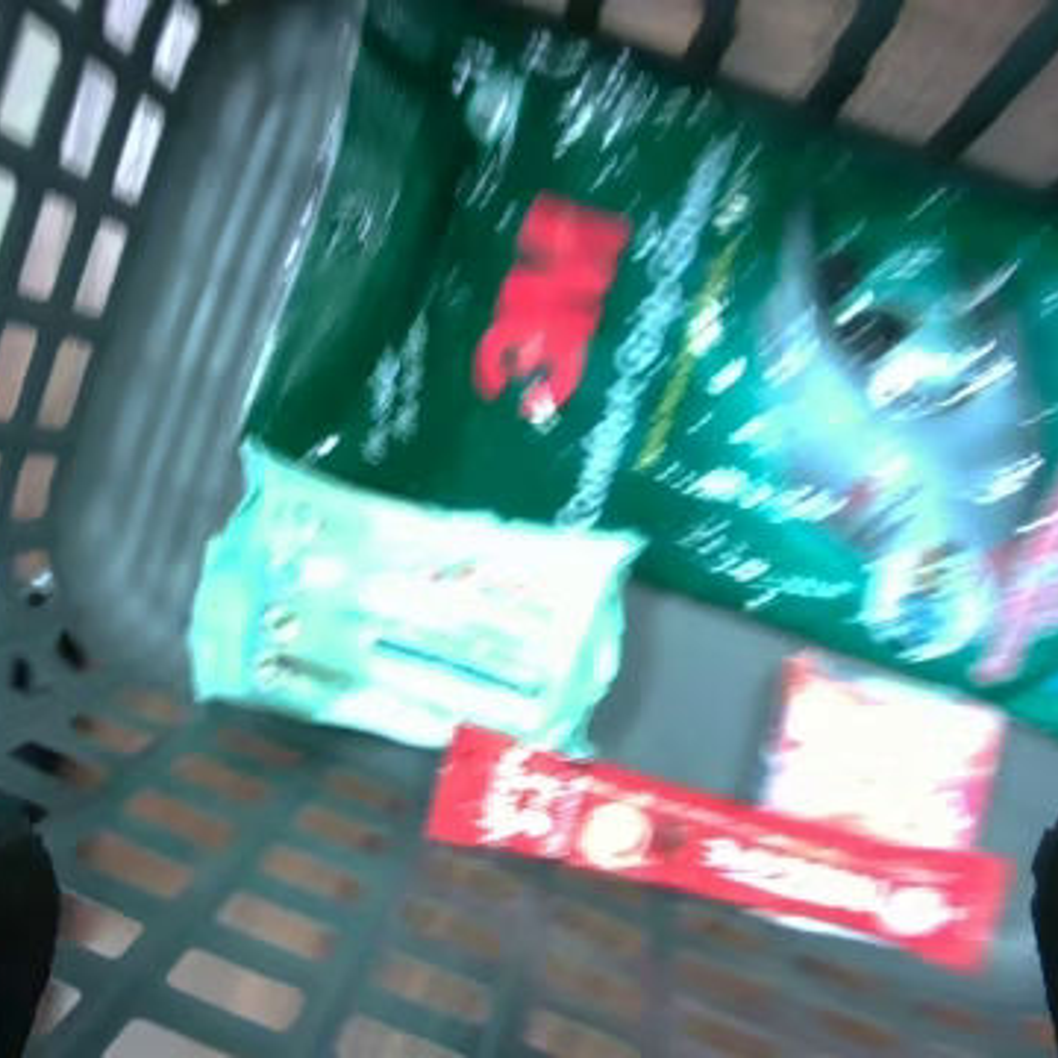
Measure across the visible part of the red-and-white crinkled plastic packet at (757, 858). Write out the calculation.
Physical span ≈ 15.9 cm
Edge pixels: (438, 779), (994, 918)
Span in the image = √((994 − 438)² + (918 − 779)²) = 573 px
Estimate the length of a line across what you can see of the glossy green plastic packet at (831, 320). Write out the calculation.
Physical span ≈ 13.2 cm
Edge pixels: (733, 607), (886, 160)
Span in the image = √((886 − 733)² + (607 − 160)²) = 472 px
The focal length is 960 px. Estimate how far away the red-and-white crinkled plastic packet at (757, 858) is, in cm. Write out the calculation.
Depth = focal length × physical span / span in the image = 960 × 15.9 / 573 = 26.6 cm
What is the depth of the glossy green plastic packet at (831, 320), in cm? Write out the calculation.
Depth = focal length × physical span / span in the image = 960 × 13.2 / 472 = 26.8 cm
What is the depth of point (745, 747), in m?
0.284
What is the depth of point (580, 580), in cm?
26.8
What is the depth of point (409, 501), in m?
0.283
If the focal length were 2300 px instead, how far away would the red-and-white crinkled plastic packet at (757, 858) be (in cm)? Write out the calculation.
Depth = focal length × physical span / span in the image = 2300 × 15.9 / 573 = 63.8 cm
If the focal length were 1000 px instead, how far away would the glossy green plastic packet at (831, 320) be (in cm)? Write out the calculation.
Depth = focal length × physical span / span in the image = 1000 × 13.2 / 472 = 28.0 cm
